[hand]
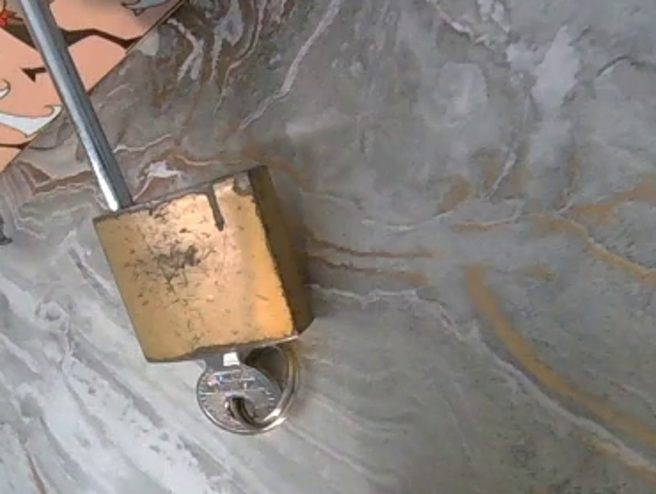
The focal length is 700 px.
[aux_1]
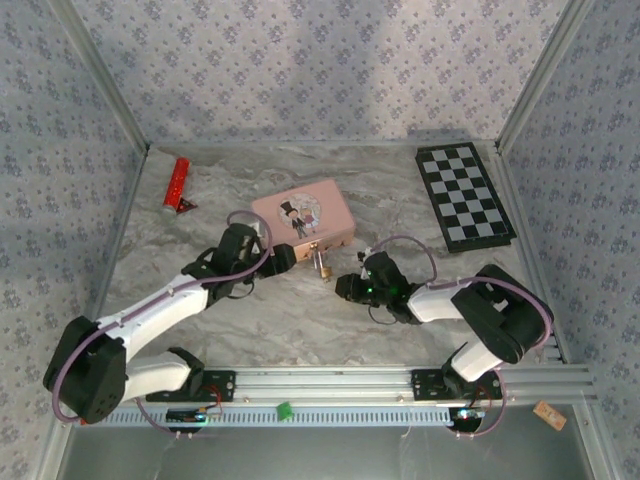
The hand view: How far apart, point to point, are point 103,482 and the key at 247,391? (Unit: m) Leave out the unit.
0.060
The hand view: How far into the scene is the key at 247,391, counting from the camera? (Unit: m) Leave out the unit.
0.111
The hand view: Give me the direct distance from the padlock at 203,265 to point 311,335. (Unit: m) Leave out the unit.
0.021
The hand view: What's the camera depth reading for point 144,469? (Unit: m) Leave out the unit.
0.139
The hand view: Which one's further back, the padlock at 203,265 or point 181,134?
point 181,134
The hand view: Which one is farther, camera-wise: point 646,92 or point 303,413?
point 303,413
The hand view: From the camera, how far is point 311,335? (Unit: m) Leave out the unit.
0.112
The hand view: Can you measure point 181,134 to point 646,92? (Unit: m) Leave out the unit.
0.090
